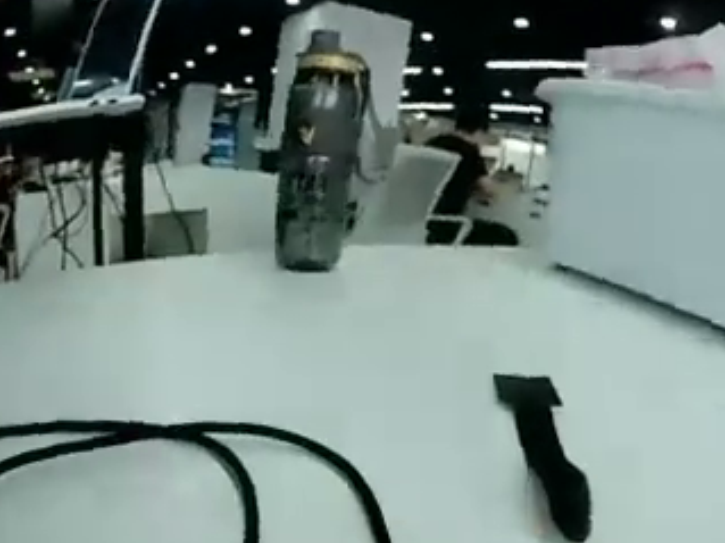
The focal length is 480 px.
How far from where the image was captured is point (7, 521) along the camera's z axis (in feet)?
0.383

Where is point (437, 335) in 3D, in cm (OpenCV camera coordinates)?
(5.3, 4.5, 33.7)

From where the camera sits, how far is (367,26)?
15.286 ft

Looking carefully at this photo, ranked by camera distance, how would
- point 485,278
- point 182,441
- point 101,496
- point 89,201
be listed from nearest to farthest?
1. point 101,496
2. point 182,441
3. point 485,278
4. point 89,201

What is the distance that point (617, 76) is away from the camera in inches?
24.01

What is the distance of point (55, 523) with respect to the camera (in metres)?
0.122

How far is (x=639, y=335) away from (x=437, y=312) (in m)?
0.207

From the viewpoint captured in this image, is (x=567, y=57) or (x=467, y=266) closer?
(x=467, y=266)

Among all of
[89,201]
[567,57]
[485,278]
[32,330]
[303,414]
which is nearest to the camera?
[303,414]

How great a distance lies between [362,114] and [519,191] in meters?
2.587

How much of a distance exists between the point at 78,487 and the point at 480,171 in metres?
2.822

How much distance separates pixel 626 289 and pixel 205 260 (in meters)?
0.543

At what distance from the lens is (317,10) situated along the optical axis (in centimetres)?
448.6

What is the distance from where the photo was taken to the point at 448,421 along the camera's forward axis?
218mm

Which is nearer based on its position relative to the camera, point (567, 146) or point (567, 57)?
point (567, 146)

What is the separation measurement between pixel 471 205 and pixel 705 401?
2738 mm

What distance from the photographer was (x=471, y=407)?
23.3 centimetres

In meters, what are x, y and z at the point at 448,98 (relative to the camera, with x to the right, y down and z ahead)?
(1.000, -2.175, 5.627)

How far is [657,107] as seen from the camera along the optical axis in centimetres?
48.3

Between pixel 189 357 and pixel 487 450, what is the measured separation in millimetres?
171

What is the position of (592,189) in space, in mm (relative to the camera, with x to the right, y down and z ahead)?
(302, -123, 592)

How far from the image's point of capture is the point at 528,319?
1.320 feet

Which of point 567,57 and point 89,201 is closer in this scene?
point 89,201
